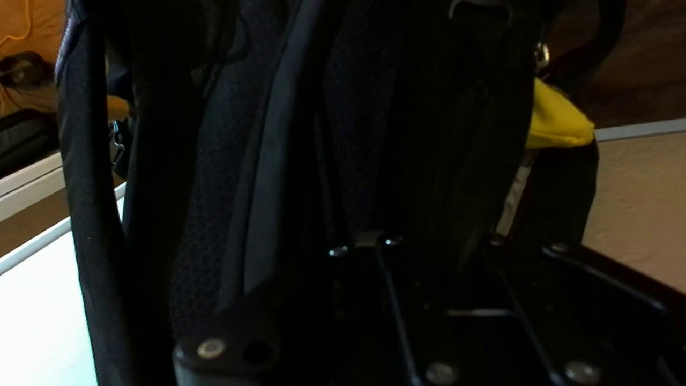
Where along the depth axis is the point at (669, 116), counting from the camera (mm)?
309
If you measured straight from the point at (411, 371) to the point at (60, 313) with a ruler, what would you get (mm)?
491
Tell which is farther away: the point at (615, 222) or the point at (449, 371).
point at (615, 222)
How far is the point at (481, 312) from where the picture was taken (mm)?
98
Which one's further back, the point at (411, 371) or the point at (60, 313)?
point at (60, 313)
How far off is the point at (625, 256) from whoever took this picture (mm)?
244
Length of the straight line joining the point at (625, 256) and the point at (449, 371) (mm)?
235
